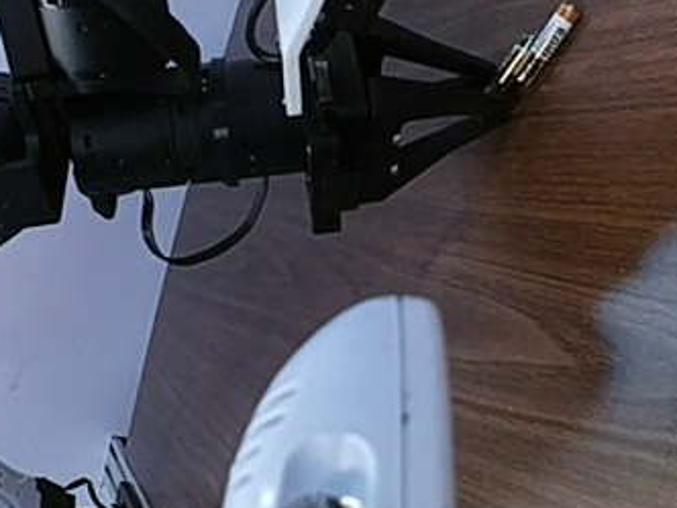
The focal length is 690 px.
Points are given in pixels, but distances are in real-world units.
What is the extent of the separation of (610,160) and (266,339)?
0.314 metres

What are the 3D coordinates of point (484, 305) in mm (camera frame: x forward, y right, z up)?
(314, 67, -24)

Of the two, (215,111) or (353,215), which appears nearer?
(215,111)

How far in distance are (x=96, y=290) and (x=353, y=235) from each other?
50.4 centimetres

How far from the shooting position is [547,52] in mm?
301

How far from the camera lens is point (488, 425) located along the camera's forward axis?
0.293 metres

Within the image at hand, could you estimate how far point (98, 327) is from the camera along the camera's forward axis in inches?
32.79

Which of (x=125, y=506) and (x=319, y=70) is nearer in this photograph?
(x=319, y=70)

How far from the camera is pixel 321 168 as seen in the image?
0.942 ft

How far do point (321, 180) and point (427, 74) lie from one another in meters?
0.149

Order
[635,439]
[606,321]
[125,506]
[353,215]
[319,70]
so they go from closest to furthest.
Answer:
[635,439] < [606,321] < [319,70] < [353,215] < [125,506]

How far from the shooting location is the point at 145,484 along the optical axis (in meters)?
0.695

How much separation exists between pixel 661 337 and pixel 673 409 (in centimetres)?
2.6

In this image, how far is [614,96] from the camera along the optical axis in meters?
0.268

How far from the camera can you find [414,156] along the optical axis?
31.9 cm

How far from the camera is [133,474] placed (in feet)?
2.430

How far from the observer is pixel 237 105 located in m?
0.289

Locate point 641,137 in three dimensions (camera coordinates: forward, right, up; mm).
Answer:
(251, 119, 43)

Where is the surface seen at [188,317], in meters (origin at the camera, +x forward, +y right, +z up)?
(0.687, -0.150, -0.065)

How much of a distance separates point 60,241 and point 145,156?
1.869 feet

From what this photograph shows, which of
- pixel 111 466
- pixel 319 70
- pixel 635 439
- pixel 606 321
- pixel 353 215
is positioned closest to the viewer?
pixel 635 439

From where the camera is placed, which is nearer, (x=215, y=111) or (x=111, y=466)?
(x=215, y=111)

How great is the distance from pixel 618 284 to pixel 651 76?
0.084 m
